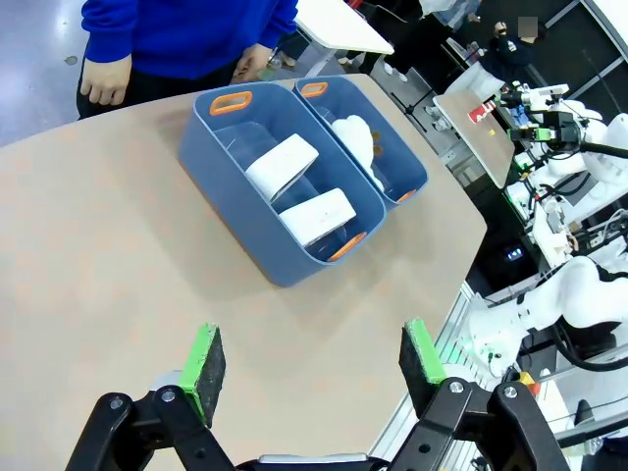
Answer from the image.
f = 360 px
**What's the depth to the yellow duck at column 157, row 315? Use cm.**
Not in this picture

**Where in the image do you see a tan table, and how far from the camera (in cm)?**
column 119, row 256, 36 centimeters

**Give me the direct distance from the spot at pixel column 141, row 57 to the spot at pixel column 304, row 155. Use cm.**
39 centimeters

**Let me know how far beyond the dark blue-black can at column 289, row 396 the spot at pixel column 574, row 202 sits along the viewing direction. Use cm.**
No dark blue-black can in view

